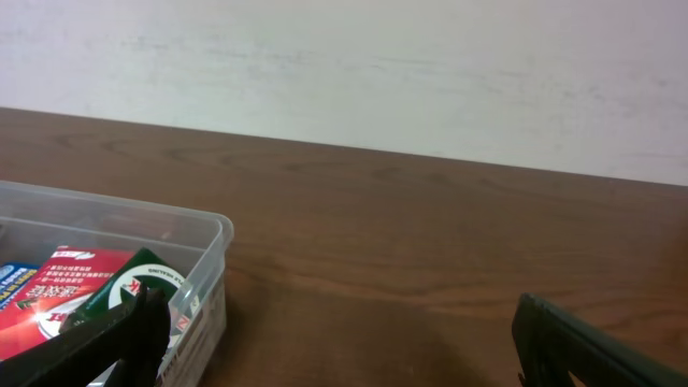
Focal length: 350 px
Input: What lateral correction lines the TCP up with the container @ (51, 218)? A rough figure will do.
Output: I'd say 22 centimeters left.
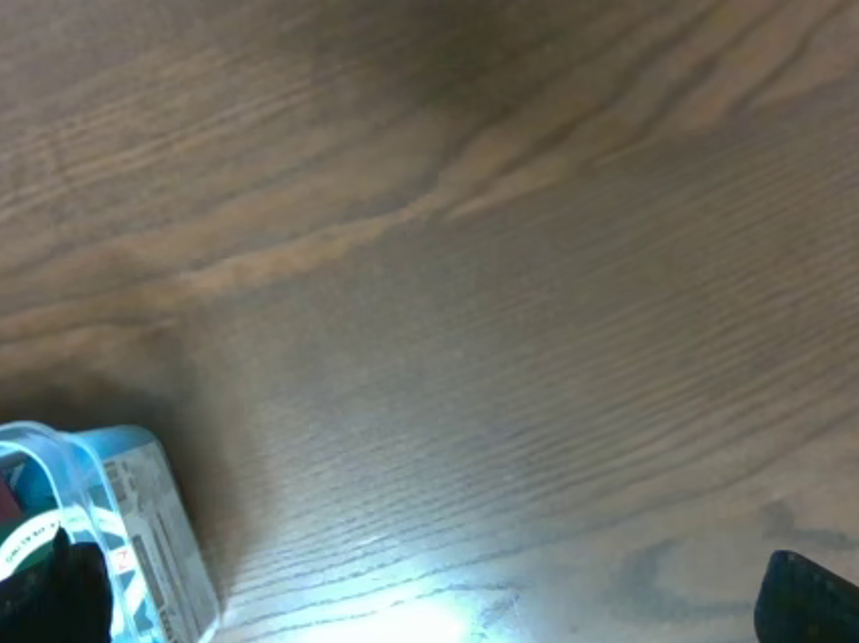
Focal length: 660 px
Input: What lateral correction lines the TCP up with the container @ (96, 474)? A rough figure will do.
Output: I'd say 13 centimeters left.
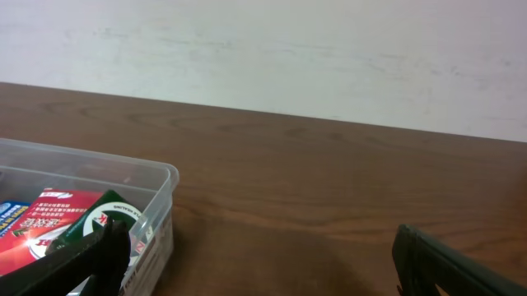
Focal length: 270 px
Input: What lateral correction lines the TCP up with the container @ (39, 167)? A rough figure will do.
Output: I'd say 22 centimeters left.
